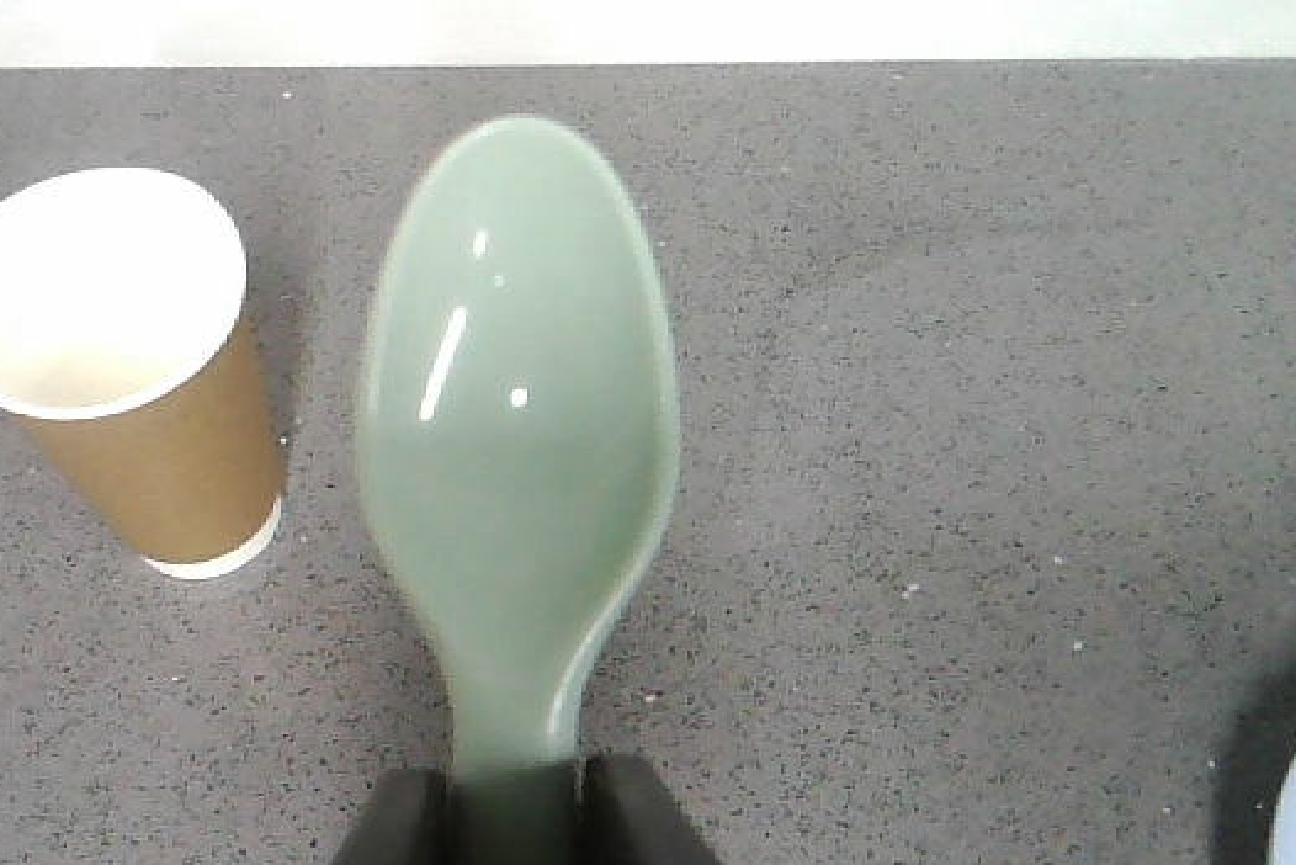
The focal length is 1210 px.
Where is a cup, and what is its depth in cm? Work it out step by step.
Pixel: (87, 301)
Opposite edges: (1, 204), (282, 481)
Size in pixels = √((282 - 1)² + (481 - 204)²) = 395 px
True size ≈ 12.9 cm
Distance from the camera = focal length · true size / size in pixels = 1210 · 12.9 / 395 = 39.5 cm
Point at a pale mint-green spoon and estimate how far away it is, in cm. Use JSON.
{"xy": [516, 430], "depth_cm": 15.7}
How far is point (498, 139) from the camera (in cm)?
16.7
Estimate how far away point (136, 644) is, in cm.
43.6
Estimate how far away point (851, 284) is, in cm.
50.6
